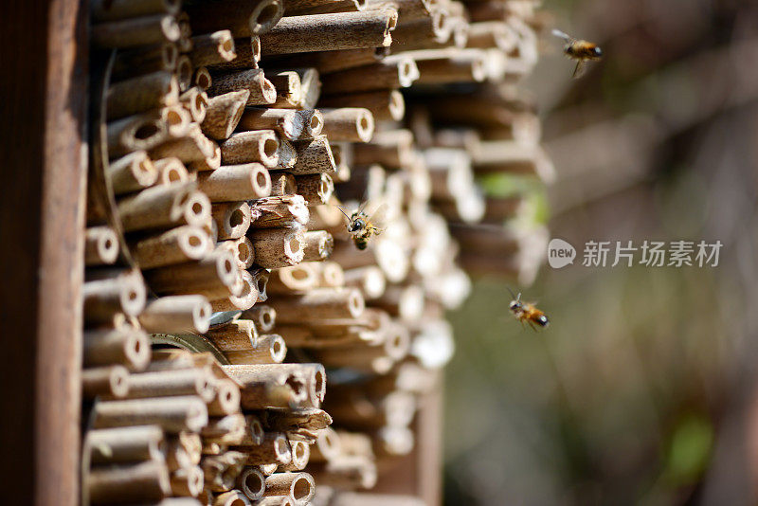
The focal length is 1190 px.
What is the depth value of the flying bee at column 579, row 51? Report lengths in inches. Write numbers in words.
Thirteen inches

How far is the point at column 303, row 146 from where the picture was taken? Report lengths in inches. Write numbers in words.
Ten inches

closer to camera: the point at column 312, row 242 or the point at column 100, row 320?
The point at column 100, row 320

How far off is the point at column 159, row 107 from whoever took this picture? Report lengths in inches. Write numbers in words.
Nine inches

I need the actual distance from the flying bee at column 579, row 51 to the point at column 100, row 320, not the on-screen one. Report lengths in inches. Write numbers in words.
Six inches

